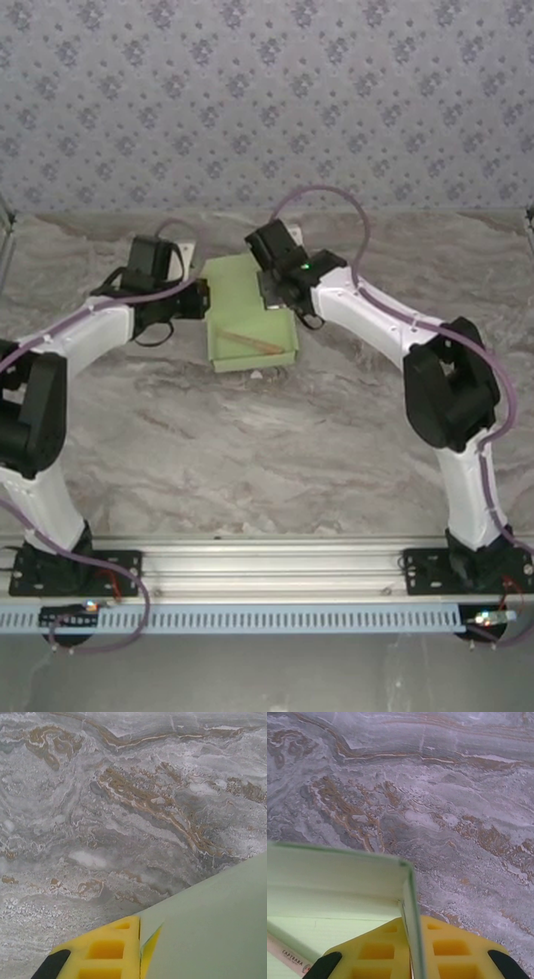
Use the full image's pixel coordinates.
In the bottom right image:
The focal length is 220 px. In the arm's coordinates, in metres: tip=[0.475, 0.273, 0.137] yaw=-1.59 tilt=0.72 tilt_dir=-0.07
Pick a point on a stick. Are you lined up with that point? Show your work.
Stick: at (275, 951)
Going straight down, the gripper lands at: (408, 917)
Error right in the image: about -0.112 m
Error up in the image: about -0.025 m
Image right, in the arm's axes = (cos(yaw), sin(yaw)) = (cos(-1.59), sin(-1.59)) = (-0.019, -1.000)
Image up, in the arm's axes = (-sin(yaw), cos(yaw)) = (1.000, -0.019)
Move = error right * image right + error up * image up = -0.112 * (-0.019, -1.000) + (-0.025) * (1.000, -0.019) = (-0.023, 0.112) m
New position = tip + move = (0.475, 0.273) + (-0.023, 0.112) = (0.452, 0.385) m
Distance to move = sqrt((-0.023)^2 + 0.112^2) = 0.114 m
Lined up (within 0.02 m)? 0.114 >= 0.02, so no
